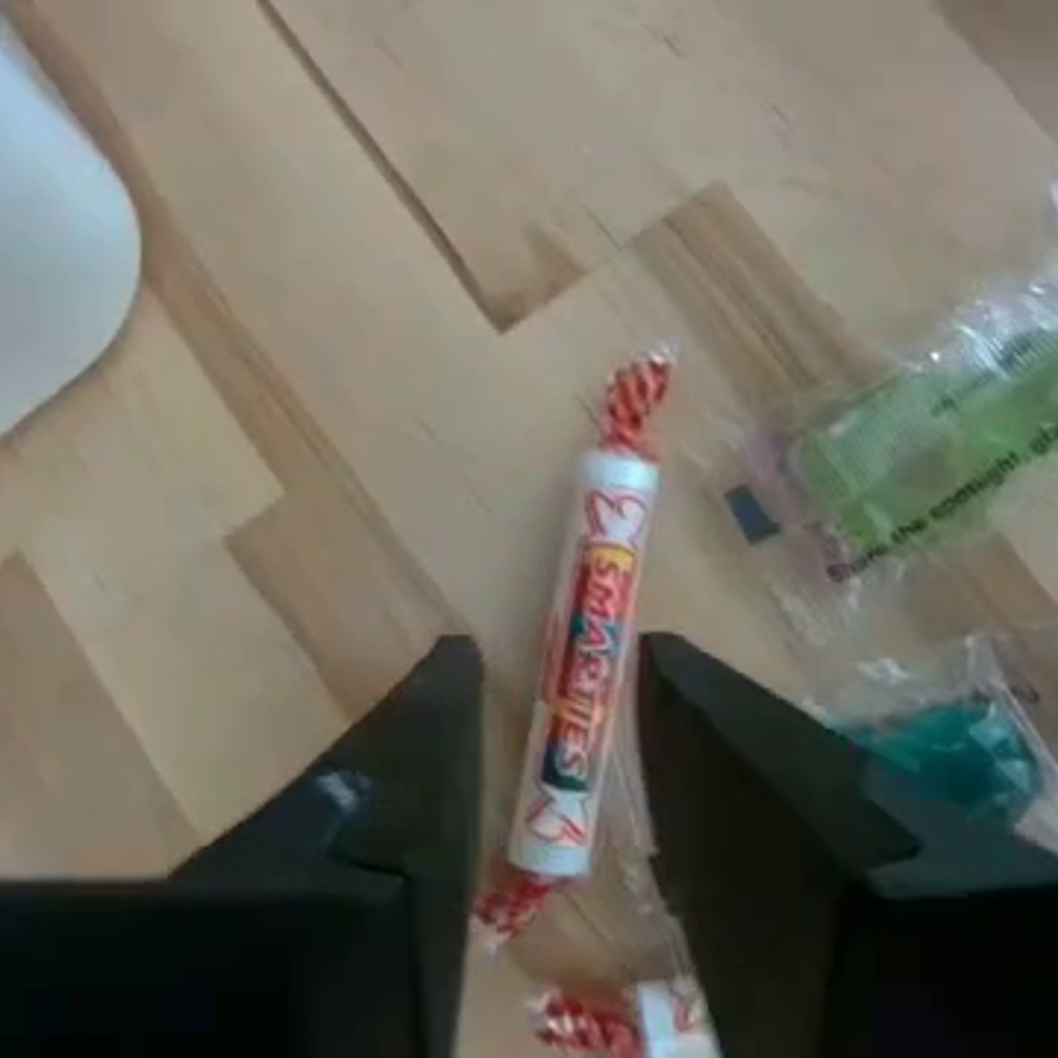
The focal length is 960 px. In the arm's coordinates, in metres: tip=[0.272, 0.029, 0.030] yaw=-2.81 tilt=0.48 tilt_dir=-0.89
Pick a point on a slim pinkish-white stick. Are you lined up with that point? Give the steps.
Slim pinkish-white stick: pixel (592, 692)
Where the gripper would land: (601, 665)
Offset right in the picture ≈ -0.003 m
Offset up in the picture ≈ -0.004 m
Picture right, in the arm's axes = (cos(yaw), sin(yaw)) = (cos(-2.81), sin(-2.81)) = (-0.946, -0.326)
Picture up, in the arm's axes = (-sin(yaw), cos(yaw)) = (0.326, -0.946)
Move = offset right × picture right + offset up × picture up = -0.003 × (-0.946, -0.326) + (-0.004) × (0.326, -0.946) = (0.002, 0.005) m
Goal = tip + move = (0.272, 0.029) + (0.002, 0.005) = (0.274, 0.034) m
Length of the move = √(0.002² + 0.005²) = 0.005 m
Lined up (within 0.02 m)? 0.005 < 0.02, so yes
